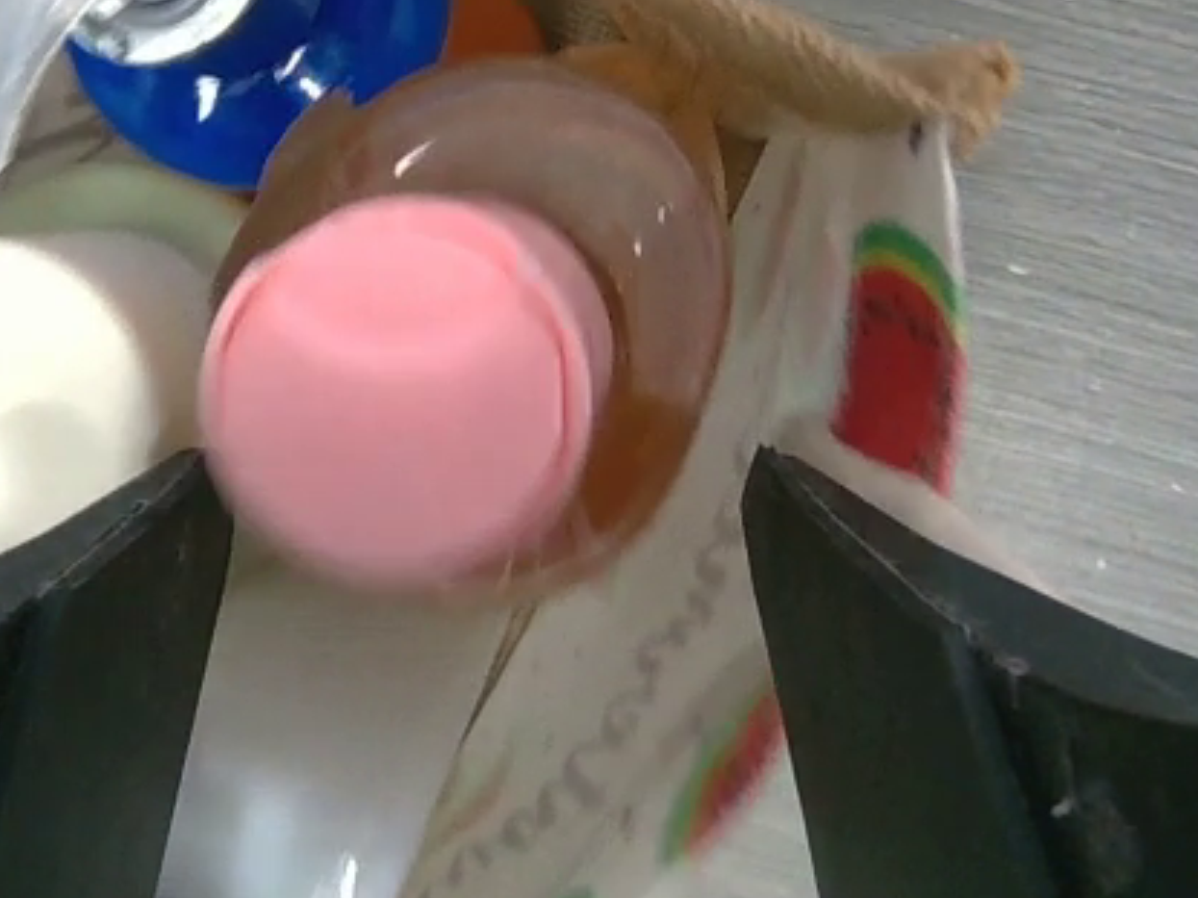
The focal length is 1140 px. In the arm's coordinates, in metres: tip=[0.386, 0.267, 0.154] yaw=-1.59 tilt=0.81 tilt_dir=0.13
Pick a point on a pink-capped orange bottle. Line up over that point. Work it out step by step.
Pink-capped orange bottle: pixel (469, 327)
Where the gripper would land: (484, 477)
Gap right in the image ~ 0.008 m
Gap up in the image ~ 0.023 m
Image right, in the arm's axes = (cos(yaw), sin(yaw)) = (cos(-1.59), sin(-1.59)) = (-0.019, -1.000)
Image up, in the arm's axes = (-sin(yaw), cos(yaw)) = (1.000, -0.019)
Move = gap right * image right + gap up * image up = 0.008 * (-0.019, -1.000) + 0.023 * (1.000, -0.019) = (0.023, -0.008) m
Target = tip + move = (0.386, 0.267) + (0.023, -0.008) = (0.409, 0.259) m
Length of the move = sqrt(0.023**2 + (-0.008)**2) = 0.024 m
Already lined up (within 0.02 m)? 0.024 >= 0.02, so no
